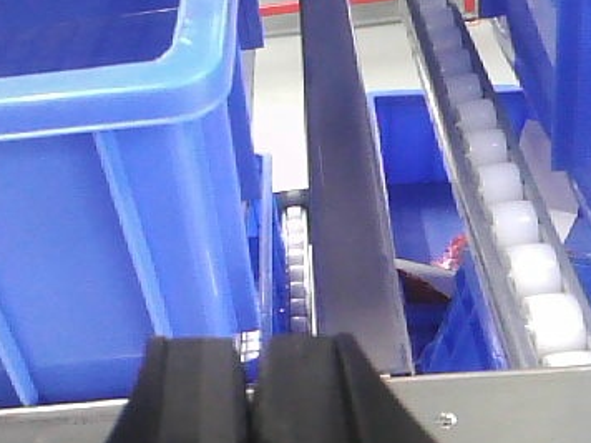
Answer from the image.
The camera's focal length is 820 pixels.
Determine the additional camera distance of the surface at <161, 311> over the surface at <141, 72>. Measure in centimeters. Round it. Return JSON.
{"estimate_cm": 7}
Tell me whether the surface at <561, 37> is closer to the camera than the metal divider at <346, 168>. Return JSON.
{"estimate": true}
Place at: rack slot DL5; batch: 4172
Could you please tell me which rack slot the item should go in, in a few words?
Rack slot DL5
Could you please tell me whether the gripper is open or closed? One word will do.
Closed
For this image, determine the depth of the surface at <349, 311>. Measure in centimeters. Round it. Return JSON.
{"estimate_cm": 38}
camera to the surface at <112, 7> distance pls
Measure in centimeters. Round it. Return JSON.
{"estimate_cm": 69}
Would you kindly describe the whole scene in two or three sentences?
The view looks over a metal rail towards a rack with long metal strips and rows of pale rollers. A big plastic bin fills the left side, and another container with a few items in it sits lower down behind the rack. Dark gripper fingers show at the bottom edge.
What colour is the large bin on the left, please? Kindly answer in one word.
Blue
